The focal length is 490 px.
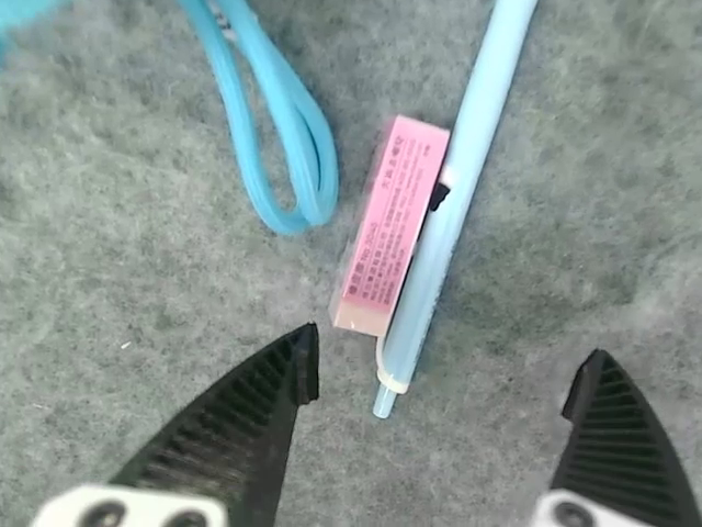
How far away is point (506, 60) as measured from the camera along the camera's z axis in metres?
0.137

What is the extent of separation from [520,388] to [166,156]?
5.09 inches

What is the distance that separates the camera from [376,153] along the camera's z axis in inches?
5.54

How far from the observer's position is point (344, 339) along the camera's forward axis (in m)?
0.154

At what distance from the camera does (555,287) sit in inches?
6.10

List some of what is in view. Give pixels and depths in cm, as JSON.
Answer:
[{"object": "pen", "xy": [461, 165], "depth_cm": 13.7}]

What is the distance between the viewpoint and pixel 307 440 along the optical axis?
159mm

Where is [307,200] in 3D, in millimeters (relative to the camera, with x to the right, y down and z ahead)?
(-13, -15, 117)

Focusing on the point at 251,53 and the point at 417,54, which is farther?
the point at 417,54

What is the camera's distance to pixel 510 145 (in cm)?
14.7

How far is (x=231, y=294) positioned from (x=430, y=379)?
0.222 ft

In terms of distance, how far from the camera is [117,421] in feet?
0.503

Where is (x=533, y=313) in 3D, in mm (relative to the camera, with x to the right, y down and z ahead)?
(54, 16, 156)

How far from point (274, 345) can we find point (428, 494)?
0.285ft

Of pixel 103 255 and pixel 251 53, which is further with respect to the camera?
pixel 103 255

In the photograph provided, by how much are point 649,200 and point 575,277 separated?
0.105 feet

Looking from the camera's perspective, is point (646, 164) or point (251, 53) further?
point (646, 164)

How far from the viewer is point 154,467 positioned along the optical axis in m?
0.082
